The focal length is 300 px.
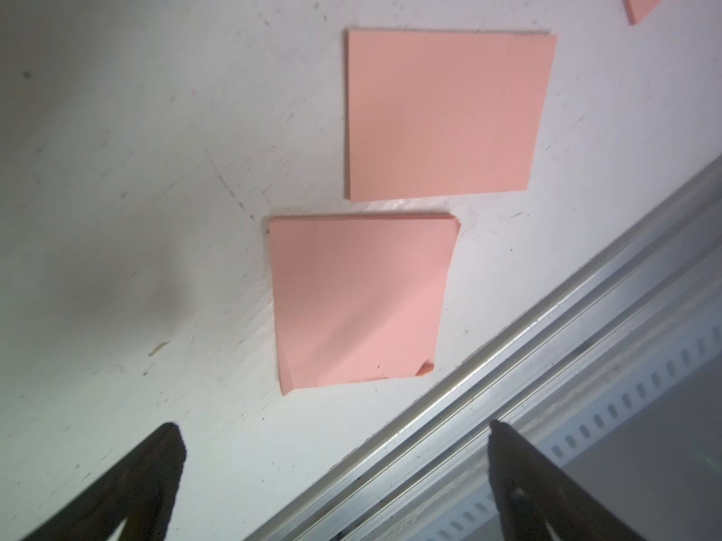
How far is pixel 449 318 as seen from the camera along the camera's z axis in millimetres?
155

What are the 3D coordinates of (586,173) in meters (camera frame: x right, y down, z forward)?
(0.100, -0.041, 0.141)

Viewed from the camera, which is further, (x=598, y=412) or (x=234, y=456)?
(x=598, y=412)

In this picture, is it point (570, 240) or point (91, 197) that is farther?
point (570, 240)

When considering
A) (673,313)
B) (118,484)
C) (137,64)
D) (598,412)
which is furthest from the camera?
(598,412)

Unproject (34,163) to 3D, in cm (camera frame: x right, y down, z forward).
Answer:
(-10.4, -3.2, 9.0)

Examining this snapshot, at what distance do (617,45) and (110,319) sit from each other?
22.1 cm

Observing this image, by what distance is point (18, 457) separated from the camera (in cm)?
12.8

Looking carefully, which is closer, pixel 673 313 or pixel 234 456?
pixel 234 456

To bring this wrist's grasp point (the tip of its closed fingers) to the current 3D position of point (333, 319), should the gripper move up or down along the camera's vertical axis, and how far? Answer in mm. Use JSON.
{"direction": "up", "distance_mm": 28}

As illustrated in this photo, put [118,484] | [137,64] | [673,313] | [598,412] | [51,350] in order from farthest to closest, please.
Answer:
[598,412] > [673,313] > [51,350] > [137,64] > [118,484]

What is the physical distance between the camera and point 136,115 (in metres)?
0.092

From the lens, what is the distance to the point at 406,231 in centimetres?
12.9

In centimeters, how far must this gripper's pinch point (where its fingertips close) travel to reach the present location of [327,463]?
10.0

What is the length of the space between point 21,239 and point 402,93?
140 mm

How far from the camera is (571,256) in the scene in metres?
0.159

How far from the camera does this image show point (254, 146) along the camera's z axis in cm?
10.4

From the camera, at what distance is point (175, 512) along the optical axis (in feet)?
0.537

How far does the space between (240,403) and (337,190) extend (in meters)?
0.106

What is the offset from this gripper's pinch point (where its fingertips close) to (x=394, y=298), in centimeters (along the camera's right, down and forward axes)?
(2.1, -3.8, 4.5)

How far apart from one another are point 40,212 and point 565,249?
217mm

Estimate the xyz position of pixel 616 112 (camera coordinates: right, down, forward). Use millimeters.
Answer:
(106, -62, 133)

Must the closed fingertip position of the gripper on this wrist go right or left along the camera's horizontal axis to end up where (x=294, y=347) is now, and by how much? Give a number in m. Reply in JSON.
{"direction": "left", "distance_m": 0.025}

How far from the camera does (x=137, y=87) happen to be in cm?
8.9

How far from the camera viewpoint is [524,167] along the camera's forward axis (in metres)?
0.131

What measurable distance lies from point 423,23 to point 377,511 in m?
0.253

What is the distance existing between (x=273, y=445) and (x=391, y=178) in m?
0.142
